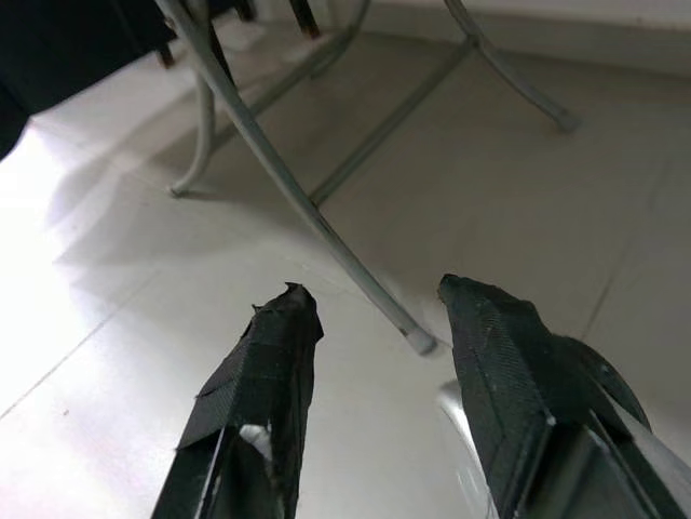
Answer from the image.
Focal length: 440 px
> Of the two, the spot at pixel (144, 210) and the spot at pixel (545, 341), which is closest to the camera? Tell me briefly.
the spot at pixel (545, 341)
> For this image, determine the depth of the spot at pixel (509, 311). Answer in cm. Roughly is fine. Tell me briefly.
Close to 8 centimetres.
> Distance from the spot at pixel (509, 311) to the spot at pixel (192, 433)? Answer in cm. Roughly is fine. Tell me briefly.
I'd say 5 centimetres.
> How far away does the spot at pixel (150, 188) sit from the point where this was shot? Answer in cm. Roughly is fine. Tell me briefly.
88 centimetres from the camera.
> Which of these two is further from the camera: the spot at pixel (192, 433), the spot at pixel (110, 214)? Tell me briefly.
Looks like the spot at pixel (110, 214).
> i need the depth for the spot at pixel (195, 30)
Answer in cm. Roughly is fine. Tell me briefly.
The depth is 46 centimetres.
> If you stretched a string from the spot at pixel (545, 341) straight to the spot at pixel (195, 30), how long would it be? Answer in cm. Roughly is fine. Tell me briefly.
Close to 51 centimetres.
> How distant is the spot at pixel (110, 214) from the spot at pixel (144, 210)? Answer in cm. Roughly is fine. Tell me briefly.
I get 7 centimetres.
